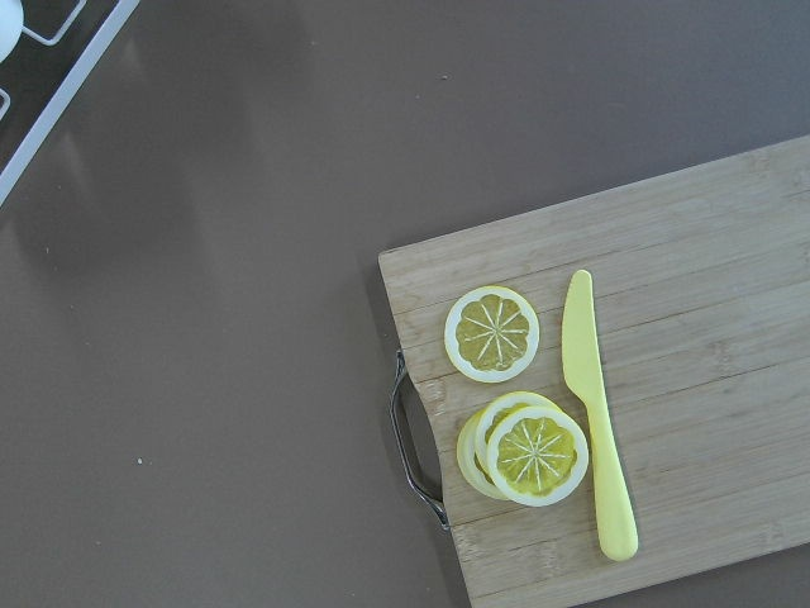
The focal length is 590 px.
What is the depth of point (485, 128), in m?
0.385
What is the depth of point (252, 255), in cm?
38.5
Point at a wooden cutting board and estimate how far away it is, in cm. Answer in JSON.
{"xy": [710, 316], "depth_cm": 35.9}
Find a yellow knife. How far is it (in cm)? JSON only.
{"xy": [596, 419], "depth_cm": 35.2}
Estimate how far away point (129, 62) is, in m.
0.395
